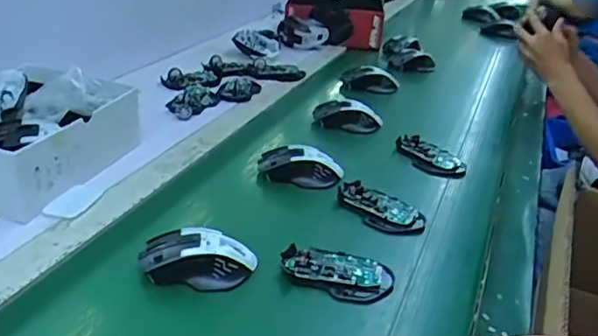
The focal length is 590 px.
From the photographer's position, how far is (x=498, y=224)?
0.733 meters

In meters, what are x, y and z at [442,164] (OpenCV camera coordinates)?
(0.212, -0.006, 0.862)

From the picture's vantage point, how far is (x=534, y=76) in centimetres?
122.2

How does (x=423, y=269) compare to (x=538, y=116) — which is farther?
(x=538, y=116)

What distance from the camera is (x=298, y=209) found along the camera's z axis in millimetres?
751

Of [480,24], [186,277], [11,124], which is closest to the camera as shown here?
[186,277]

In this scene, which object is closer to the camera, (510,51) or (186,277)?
(186,277)

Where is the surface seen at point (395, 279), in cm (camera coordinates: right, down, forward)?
(10.0, 11.5, 60.5)

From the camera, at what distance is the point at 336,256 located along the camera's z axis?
24.39 inches

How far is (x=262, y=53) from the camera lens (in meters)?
1.298

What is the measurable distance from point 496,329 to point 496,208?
0.803 ft

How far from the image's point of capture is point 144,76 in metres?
1.097

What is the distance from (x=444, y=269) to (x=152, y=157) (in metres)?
0.429

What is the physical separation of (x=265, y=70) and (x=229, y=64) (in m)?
0.080

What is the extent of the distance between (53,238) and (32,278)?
0.229 ft

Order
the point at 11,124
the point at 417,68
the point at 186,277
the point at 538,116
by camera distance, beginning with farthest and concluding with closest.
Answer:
the point at 417,68, the point at 538,116, the point at 11,124, the point at 186,277

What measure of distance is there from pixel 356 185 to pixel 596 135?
19.84 inches

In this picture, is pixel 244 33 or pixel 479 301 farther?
pixel 244 33

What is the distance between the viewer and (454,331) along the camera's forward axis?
55.8cm

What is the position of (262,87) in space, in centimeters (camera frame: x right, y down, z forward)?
(-7.0, -15.3, 112.1)

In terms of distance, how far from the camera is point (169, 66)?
1.136 metres

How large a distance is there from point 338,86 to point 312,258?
573 mm

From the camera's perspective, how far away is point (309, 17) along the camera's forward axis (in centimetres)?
139.5
